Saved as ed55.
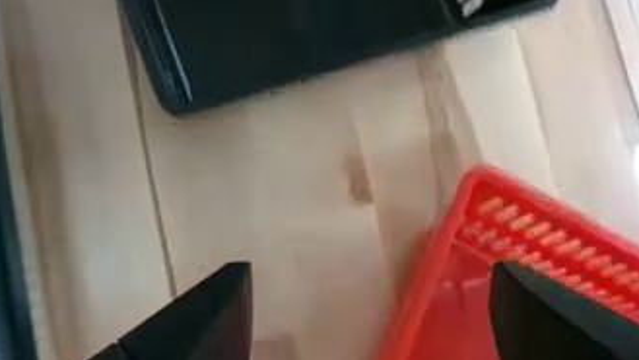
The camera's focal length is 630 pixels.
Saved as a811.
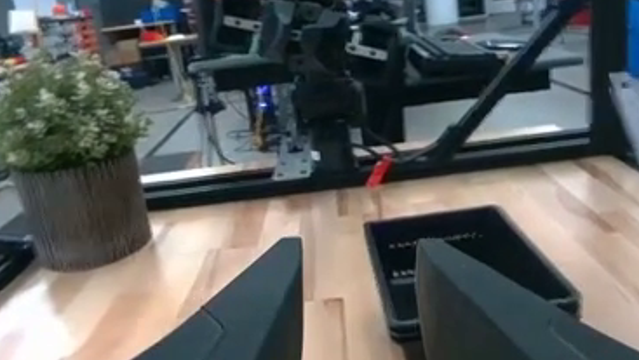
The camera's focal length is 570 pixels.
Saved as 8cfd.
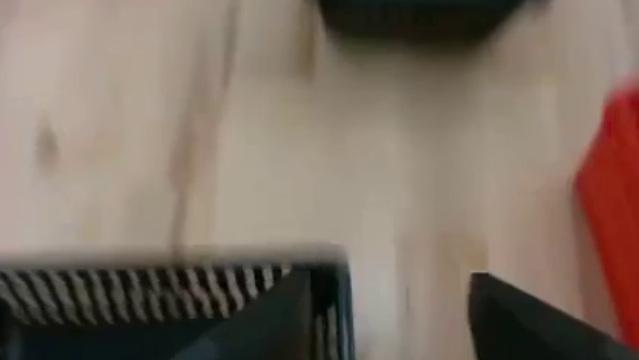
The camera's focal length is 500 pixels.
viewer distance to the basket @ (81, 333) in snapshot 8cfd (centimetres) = 22.0
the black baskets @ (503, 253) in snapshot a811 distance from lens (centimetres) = 43.0
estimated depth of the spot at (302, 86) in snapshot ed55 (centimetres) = 26.0
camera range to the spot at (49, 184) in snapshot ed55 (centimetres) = 23.1
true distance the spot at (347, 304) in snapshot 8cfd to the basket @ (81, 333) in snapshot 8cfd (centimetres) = 12.2
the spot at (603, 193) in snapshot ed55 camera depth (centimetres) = 28.5
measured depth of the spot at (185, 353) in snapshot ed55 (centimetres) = 7.3
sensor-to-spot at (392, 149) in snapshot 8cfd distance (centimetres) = 26.4
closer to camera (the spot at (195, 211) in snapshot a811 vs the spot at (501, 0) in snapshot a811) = spot at (195, 211) in snapshot a811
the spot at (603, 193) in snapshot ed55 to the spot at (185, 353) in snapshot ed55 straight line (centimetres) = 25.6
